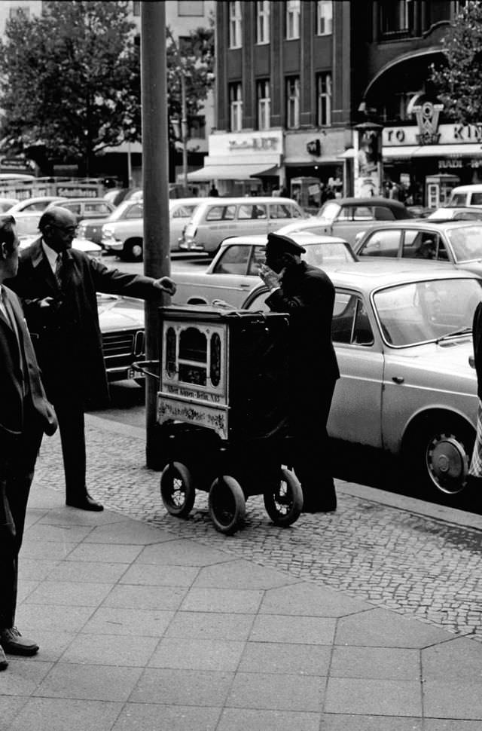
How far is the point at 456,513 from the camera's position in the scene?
295 inches

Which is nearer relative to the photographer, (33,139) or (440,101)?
(440,101)

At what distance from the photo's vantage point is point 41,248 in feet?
24.2

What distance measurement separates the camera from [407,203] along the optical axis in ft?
151

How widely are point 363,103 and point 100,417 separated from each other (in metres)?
41.9

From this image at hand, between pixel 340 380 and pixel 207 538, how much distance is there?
96.1 inches

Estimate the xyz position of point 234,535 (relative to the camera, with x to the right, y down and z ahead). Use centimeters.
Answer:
(-4, 99, 699)

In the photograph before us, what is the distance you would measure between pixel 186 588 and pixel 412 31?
47.4m

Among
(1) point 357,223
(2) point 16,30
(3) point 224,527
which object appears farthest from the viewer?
(2) point 16,30

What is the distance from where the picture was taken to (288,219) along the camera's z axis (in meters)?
32.0

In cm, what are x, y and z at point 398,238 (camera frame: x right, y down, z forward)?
(220, -177, 1683)

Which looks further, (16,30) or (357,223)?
(16,30)

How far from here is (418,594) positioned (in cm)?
594

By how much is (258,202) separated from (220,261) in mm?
17038

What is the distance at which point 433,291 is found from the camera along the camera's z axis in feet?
30.4

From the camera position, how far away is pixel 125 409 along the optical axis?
1234 cm

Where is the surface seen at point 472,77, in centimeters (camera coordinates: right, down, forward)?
(748, -928, 3888)

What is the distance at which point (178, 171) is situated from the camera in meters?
75.8

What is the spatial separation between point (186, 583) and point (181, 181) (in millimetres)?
60526

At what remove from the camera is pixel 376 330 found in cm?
902

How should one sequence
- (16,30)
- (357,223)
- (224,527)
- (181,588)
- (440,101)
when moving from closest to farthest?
(181,588)
(224,527)
(357,223)
(440,101)
(16,30)

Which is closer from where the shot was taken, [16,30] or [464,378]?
[464,378]

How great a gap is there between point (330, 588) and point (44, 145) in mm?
63863
